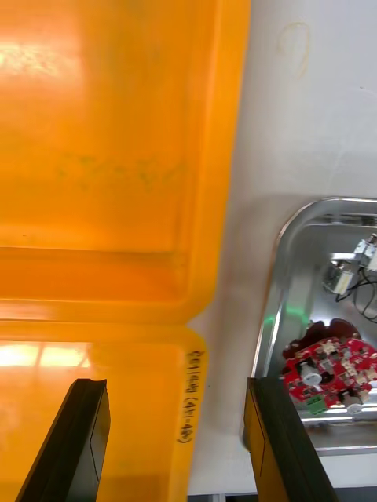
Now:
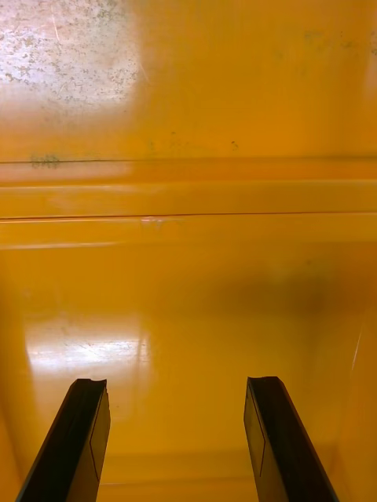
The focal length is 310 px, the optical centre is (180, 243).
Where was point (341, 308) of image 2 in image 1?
[145, 367]
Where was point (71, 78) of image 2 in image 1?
out of view
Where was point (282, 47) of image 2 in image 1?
[63, 167]
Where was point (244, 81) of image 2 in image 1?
[34, 190]
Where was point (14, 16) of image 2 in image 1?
out of view
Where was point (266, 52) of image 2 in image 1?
[50, 170]
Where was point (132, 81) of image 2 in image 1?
out of view
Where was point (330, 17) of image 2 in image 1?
[100, 148]
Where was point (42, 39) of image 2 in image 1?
out of view
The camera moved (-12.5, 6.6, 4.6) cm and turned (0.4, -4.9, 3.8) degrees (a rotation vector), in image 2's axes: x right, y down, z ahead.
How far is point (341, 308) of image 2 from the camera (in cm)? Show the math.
Same point in image 1: (145, 367)
Lens distortion: small
With the camera's turn undone = (145, 367) rotated by (-0.4, 4.9, -3.8) degrees = (180, 370)
Disparity in x = 180 - 341 = -161 px
Pixels from centre = 180 - 180 = 0 px
Depth = (focal length * move right - pixels from centre * move ahead) / disparity = (310 * (-12.5) - 0 * 4.6) / (-161) = (-3875 - 0) / (-161) = -3875 / (-161) = 24.1 cm
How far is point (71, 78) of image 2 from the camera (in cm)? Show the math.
Same point in image 1: out of view, so can't triangulate
Depth ≈ 17.8 cm
